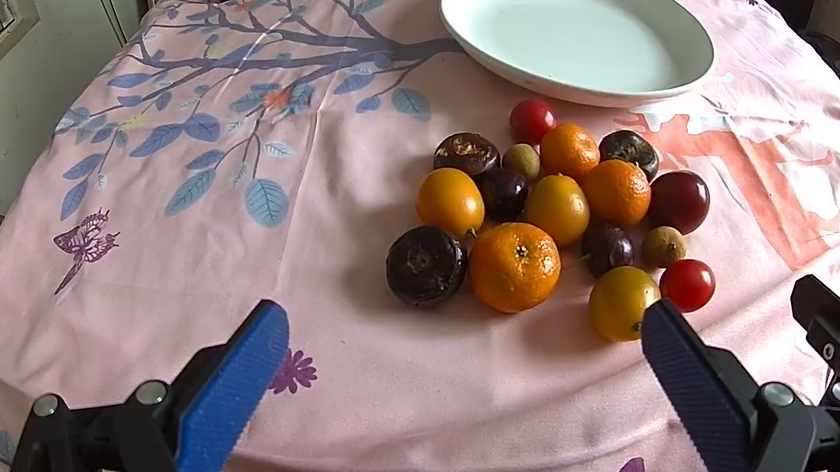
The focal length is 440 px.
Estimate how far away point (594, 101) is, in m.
0.294
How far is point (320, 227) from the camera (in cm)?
24.4
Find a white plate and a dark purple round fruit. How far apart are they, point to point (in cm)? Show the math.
White plate: pixel (567, 30), depth ~ 38.8 cm
Dark purple round fruit: pixel (425, 260), depth ~ 20.7 cm
Offset across the image ~ 21.4 cm
Depth offset = 38.8 - 20.7 = 18.1 cm
Total distance = sqrt(offset across the image**2 + depth offset**2) = sqrt(21.4**2 + 18.1**2) = 28.0 cm
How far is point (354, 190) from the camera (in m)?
0.262
